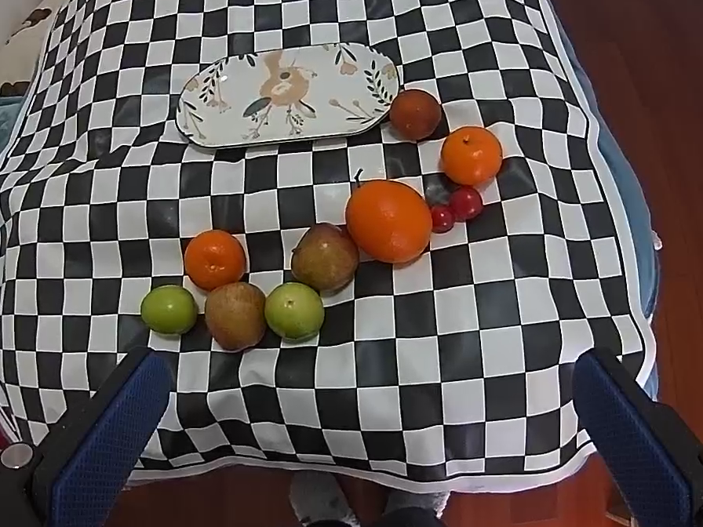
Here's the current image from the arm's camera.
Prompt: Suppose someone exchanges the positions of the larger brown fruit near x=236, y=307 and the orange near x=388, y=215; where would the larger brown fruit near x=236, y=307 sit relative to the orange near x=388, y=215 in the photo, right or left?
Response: right

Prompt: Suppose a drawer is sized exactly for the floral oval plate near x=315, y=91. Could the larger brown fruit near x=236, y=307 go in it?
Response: yes

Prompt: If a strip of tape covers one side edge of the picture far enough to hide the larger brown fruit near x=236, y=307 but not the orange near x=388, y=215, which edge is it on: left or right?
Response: left

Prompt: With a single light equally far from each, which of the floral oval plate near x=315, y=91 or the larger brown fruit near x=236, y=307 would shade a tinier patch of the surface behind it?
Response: the larger brown fruit

